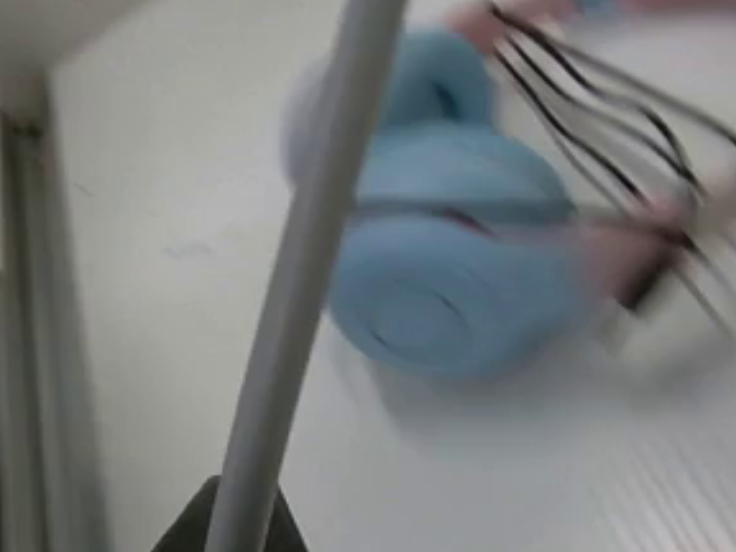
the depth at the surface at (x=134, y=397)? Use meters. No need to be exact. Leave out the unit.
0.41
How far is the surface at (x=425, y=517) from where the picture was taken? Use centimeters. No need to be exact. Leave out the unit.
31
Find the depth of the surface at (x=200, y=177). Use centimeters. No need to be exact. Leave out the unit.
49
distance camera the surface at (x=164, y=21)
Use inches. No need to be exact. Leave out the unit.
24
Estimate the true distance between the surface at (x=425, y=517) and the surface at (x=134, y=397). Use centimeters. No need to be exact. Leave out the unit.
16
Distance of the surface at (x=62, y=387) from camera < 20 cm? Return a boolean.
False
